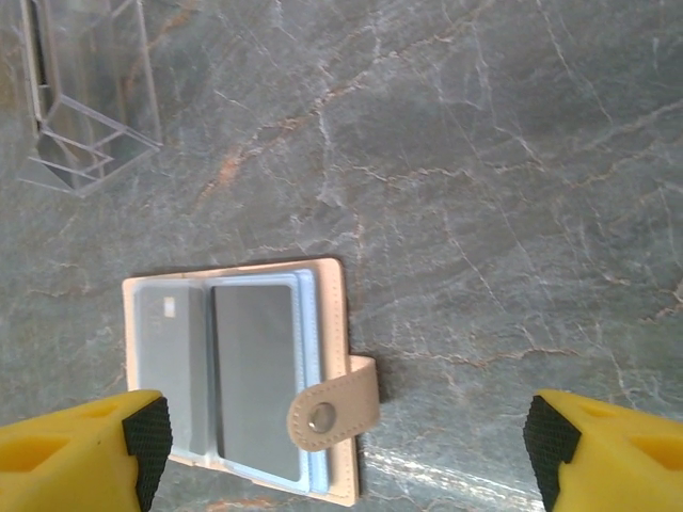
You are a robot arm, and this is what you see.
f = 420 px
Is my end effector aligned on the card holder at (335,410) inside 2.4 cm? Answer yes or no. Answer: no
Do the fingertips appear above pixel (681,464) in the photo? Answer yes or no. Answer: Yes.
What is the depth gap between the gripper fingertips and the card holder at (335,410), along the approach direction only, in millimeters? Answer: 42 mm ahead.
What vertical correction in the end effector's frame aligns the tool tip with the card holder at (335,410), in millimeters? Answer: In the end effector's frame, the vertical correction needed to align with the card holder at (335,410) is 44 mm down.
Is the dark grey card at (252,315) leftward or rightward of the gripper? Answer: That's left.
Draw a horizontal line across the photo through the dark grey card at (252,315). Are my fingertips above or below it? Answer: In the photo, the fingertips are below the dark grey card at (252,315).
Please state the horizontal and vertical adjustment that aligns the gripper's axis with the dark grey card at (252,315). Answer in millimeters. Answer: Go 44 mm to the left and 40 mm down.
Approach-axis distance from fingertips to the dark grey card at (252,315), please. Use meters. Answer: Approximately 0.094 m.
